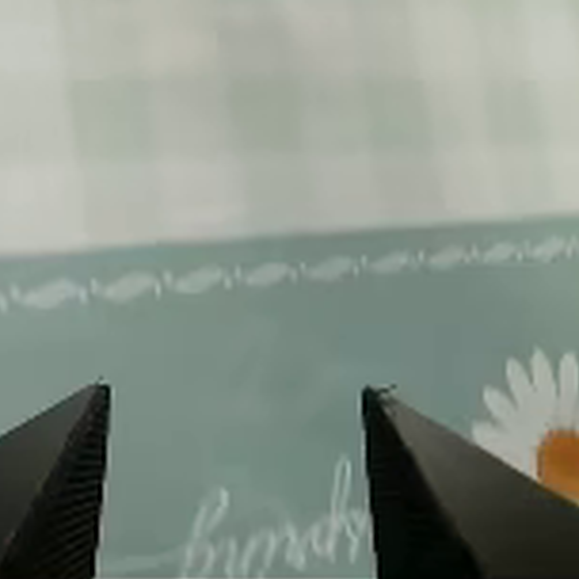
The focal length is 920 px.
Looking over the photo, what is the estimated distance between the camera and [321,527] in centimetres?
42.0

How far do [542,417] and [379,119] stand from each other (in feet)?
0.584

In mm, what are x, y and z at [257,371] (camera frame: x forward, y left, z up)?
(424, 15, -38)

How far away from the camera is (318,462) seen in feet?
1.401

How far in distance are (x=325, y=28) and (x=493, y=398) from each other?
0.211 m

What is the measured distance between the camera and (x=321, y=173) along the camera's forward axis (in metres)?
0.460

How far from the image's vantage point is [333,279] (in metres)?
0.451

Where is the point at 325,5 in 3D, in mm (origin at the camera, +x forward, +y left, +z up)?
(481, -19, 150)

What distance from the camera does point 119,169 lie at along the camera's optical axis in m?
0.415

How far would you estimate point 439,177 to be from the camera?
49.1cm

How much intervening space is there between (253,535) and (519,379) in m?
0.170

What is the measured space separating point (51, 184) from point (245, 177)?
3.71 inches

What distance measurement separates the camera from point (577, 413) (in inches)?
19.56

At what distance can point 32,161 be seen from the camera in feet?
1.306

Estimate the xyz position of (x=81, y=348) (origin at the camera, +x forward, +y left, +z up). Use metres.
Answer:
(0.391, 0.089, -0.025)

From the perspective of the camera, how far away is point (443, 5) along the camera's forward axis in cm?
51.6

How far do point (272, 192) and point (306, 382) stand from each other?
0.094m
